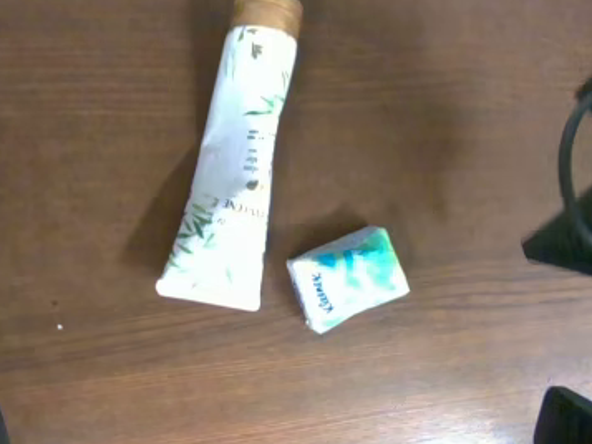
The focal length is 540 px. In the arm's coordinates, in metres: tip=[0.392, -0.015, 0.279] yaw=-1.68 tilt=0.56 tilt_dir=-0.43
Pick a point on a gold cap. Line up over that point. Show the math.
Gold cap: pixel (267, 7)
Going straight down, the gripper lands at: (192, 309)
Offset right in the picture ≈ 0.041 m
Offset up in the picture ≈ 0.199 m
Picture right, in the arm's axes = (cos(yaw), sin(yaw)) = (cos(-1.68), sin(-1.68)) = (-0.109, -0.994)
Picture up, in the arm's axes = (-sin(yaw), cos(yaw)) = (0.994, -0.109)
Move = offset right × picture right + offset up × picture up = 0.041 × (-0.109, -0.994) + 0.199 × (0.994, -0.109) = (0.193, -0.062) m
Goal = tip + move = (0.392, -0.015) + (0.193, -0.062) = (0.585, -0.077) m
Length of the move = √(0.193² + (-0.062)²) = 0.203 m
Already lined up (within 0.02 m)? 0.203 ≥ 0.02, so no
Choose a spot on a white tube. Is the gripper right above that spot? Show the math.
White tube: pixel (213, 272)
Going straight down, the gripper lands at: (192, 309)
Offset right in the picture ≈ 0.011 m
Offset up in the picture ≈ 0.026 m
Picture right, in the arm's axes = (cos(yaw), sin(yaw)) = (cos(-1.68), sin(-1.68)) = (-0.109, -0.994)
Picture up, in the arm's axes = (-sin(yaw), cos(yaw)) = (0.994, -0.109)
Move = offset right × picture right + offset up × picture up = 0.011 × (-0.109, -0.994) + 0.026 × (0.994, -0.109) = (0.025, -0.014) m
Goal = tip + move = (0.392, -0.015) + (0.025, -0.014) = (0.417, -0.029) m
Length of the move = √(0.025² + (-0.014)²) = 0.029 m
Lined up (within 0.02 m)? 0.029 ≥ 0.02, so no
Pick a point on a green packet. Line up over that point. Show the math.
Green packet: pixel (349, 277)
Going straight down, the gripper lands at: (192, 309)
Offset right in the picture ≈ 0.103 m
Offset up in the picture ≈ 0.024 m
Picture right, in the arm's axes = (cos(yaw), sin(yaw)) = (cos(-1.68), sin(-1.68)) = (-0.109, -0.994)
Picture up, in the arm's axes = (-sin(yaw), cos(yaw)) = (0.994, -0.109)
Move = offset right × picture right + offset up × picture up = 0.103 × (-0.109, -0.994) + 0.024 × (0.994, -0.109) = (0.013, -0.105) m
Goal = tip + move = (0.392, -0.015) + (0.013, -0.105) = (0.405, -0.120) m
Length of the move = √(0.013² + (-0.105)²) = 0.106 m
Already lined up (within 0.02 m)? 0.106 ≥ 0.02, so no
